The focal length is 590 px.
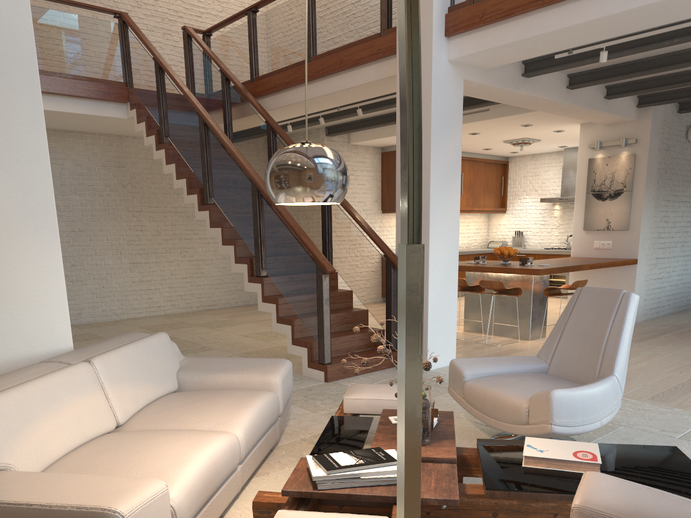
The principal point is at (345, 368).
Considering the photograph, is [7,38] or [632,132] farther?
[632,132]

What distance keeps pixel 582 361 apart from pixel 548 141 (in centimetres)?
779

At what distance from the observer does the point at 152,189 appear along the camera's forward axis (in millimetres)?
9615

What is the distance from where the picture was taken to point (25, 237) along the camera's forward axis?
131 inches

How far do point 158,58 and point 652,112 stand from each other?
6.32 m

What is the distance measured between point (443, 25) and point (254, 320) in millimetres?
5256

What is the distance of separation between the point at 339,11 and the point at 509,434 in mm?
5018

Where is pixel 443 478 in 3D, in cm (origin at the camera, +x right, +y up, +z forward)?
(41, -46, 243)

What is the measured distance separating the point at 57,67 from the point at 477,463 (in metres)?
7.26

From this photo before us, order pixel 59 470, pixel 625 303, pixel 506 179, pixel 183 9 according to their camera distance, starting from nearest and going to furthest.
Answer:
pixel 59 470
pixel 625 303
pixel 183 9
pixel 506 179

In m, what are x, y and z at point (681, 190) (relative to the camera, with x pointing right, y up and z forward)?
(5.00, 2.66, 8.77)

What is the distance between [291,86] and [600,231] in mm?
4793

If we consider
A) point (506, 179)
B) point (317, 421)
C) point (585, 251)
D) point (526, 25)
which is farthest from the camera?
point (506, 179)

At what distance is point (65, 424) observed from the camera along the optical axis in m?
2.74

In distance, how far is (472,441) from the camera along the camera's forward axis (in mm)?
3931

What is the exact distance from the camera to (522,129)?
8879 millimetres

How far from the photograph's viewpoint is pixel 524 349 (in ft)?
22.3

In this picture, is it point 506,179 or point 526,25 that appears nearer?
point 526,25

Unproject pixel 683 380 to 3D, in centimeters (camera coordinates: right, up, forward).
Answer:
(309, -10, 538)

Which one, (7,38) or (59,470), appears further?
(7,38)

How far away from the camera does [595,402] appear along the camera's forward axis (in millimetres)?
3298

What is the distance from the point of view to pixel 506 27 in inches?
191

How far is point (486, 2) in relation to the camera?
4.90 meters
